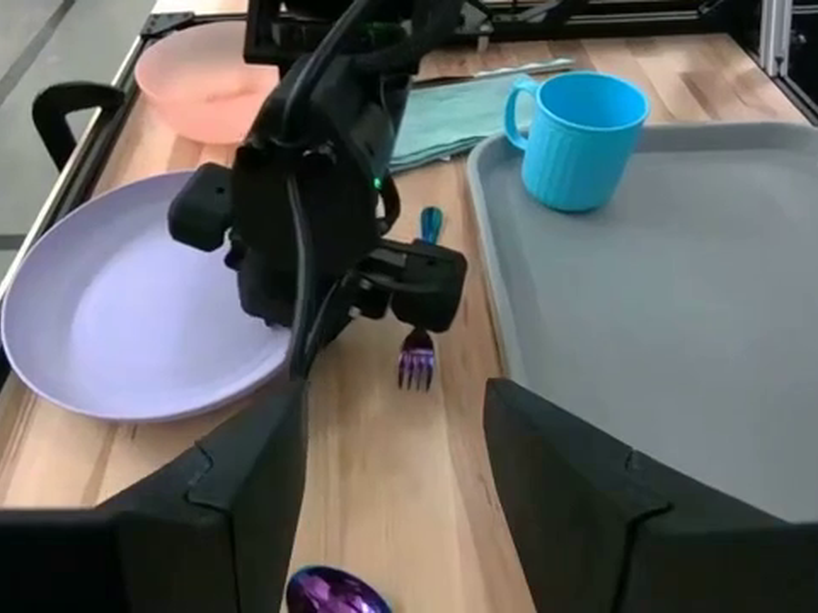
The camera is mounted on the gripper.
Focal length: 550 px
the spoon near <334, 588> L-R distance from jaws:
Left by 2.1 centimeters
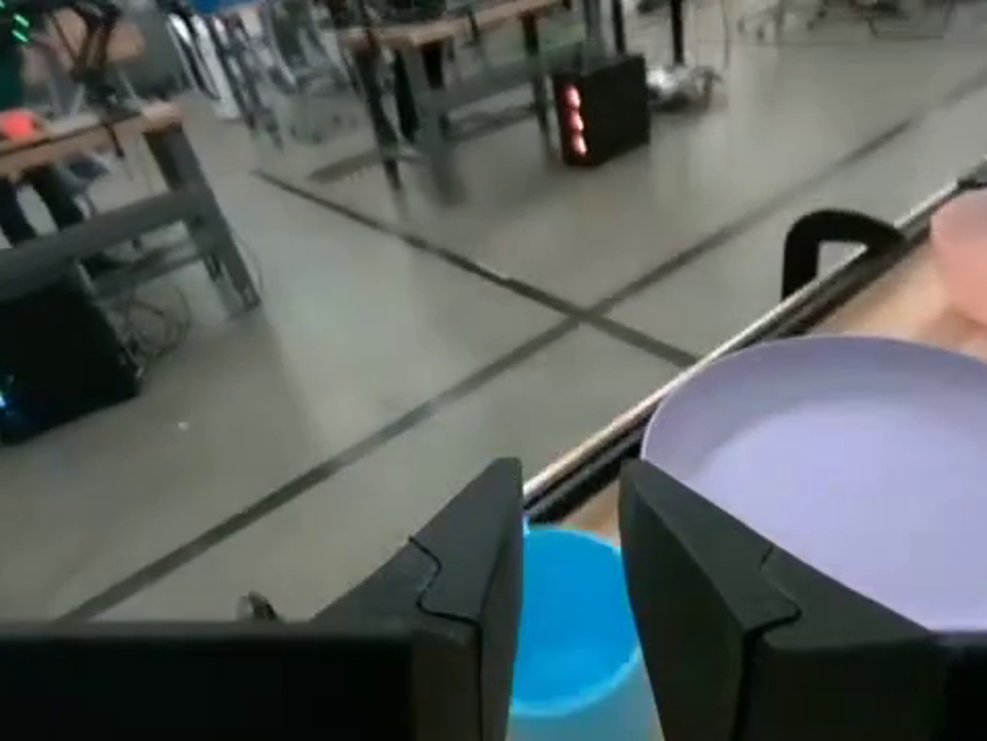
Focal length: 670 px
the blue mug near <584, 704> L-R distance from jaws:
Right by 1.3 centimeters
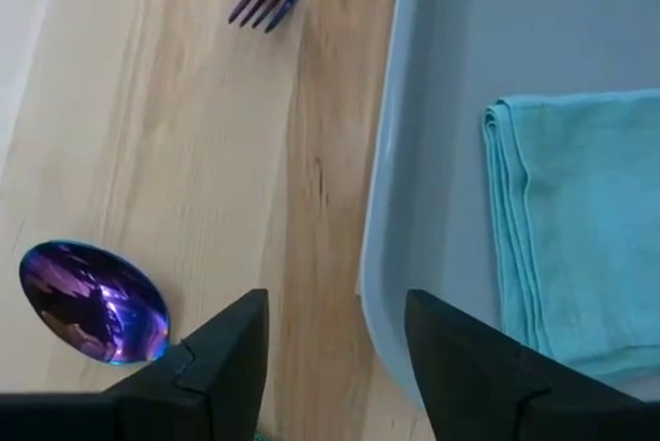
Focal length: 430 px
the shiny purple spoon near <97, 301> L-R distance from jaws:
Left by 9.4 centimeters
